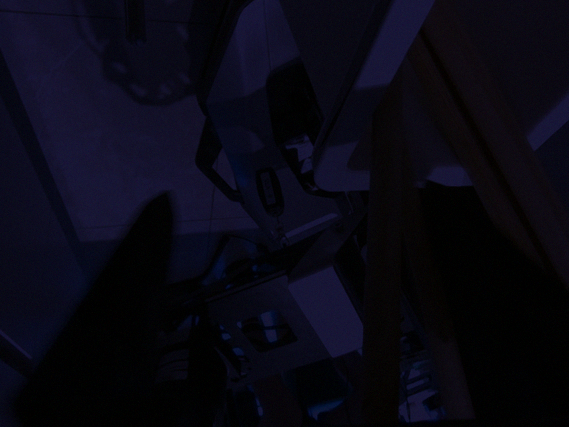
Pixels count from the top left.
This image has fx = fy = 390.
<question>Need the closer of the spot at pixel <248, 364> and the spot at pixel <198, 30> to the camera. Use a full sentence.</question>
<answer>Of the spot at pixel <198, 30> and the spot at pixel <248, 364>, the one nearer the lens is the spot at pixel <248, 364>.</answer>
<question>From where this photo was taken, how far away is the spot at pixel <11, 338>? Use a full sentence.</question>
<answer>Along the camera's viewing axis, the spot at pixel <11, 338> is 20.9 inches out.</answer>
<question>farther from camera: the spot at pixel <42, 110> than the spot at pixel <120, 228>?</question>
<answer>no</answer>
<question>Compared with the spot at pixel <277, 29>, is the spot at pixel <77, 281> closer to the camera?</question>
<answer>no</answer>
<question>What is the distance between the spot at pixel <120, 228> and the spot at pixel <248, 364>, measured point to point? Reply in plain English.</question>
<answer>Straight-line distance, the spot at pixel <120, 228> to the spot at pixel <248, 364>: 28.2 inches.</answer>
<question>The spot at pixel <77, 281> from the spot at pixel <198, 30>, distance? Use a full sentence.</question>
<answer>The segment joining the spot at pixel <77, 281> and the spot at pixel <198, 30> has a length of 27.7 inches.</answer>
